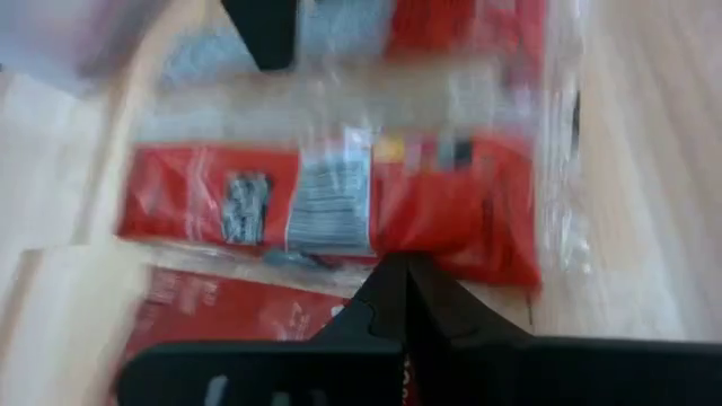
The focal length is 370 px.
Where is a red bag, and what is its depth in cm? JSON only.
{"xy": [426, 193], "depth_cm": 10.5}
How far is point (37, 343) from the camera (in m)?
0.160
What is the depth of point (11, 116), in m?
0.240
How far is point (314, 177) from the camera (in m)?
0.122
